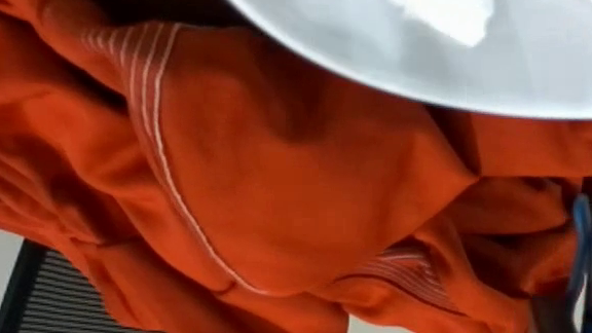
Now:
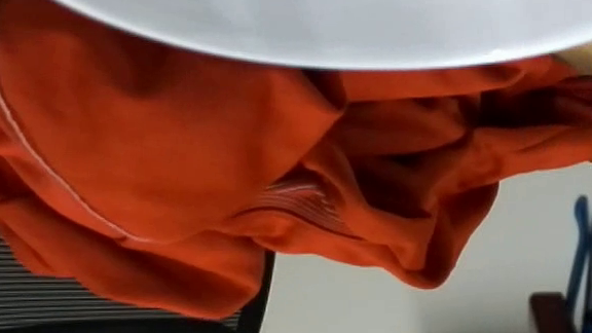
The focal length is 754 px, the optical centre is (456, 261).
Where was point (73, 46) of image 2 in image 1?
[235, 88]
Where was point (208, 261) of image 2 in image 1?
[298, 324]
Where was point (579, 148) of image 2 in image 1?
out of view
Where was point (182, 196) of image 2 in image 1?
[308, 248]
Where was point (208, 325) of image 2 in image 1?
out of view
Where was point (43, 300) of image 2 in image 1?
out of view
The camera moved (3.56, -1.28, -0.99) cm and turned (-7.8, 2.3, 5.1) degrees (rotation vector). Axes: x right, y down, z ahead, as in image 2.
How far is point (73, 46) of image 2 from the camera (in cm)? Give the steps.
Match in image 1: (235, 88)
Lens distortion: small
With the camera's turn undone = (235, 88) rotated by (7.8, -2.3, -5.1) degrees = (172, -4)
Parallax in x = 172 - 73 = 99 px
Pixels from centre = 172 - 456 = -284 px
Depth = (focal length * move right - pixels from centre * move ahead) / parallax = (754 * 3.56 - (-284) * (-0.99)) / 99 = (2684.24 - 281.16) / 99 = 2403.08 / 99 = 24.3 cm
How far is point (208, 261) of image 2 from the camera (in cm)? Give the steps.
Match in image 1: (298, 324)
Lens distortion: small
With the camera's turn undone = (298, 324) rotated by (7.8, -2.3, -5.1) degrees = (268, 237)
Parallax in x = 268 - 208 = 60 px
Pixels from centre = 268 - 456 = -188 px
Depth = (focal length * move right - pixels from centre * move ahead) / parallax = (754 * 3.56 - (-188) * (-0.99)) / 60 = (2684.24 - 186.12) / 60 = 2498.12 / 60 = 41.6 cm
